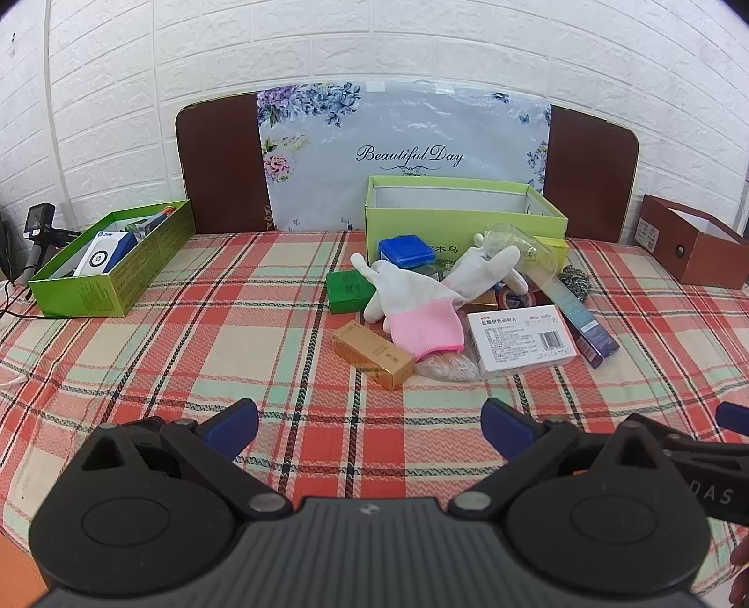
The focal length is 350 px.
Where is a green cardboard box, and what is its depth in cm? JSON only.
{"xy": [110, 294], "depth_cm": 37.9}
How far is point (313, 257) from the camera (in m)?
0.514
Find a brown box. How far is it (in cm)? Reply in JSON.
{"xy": [368, 351], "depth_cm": 32.8}
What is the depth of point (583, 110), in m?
0.462
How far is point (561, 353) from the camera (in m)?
0.305
